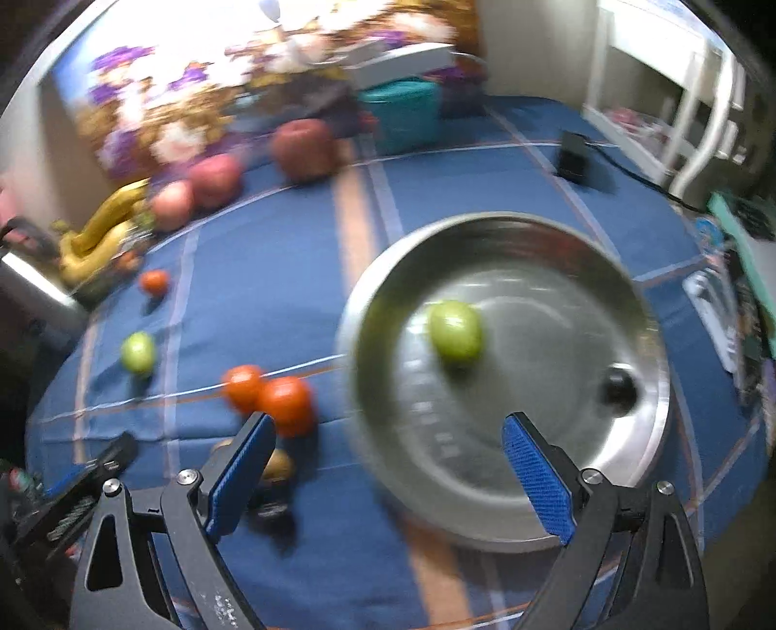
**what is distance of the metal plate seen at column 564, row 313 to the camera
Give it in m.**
0.202 meters

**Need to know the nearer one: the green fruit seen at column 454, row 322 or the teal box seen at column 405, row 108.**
The green fruit

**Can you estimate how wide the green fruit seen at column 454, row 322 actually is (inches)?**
1.4 inches

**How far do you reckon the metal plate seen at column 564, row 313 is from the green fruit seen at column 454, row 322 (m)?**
0.097 meters

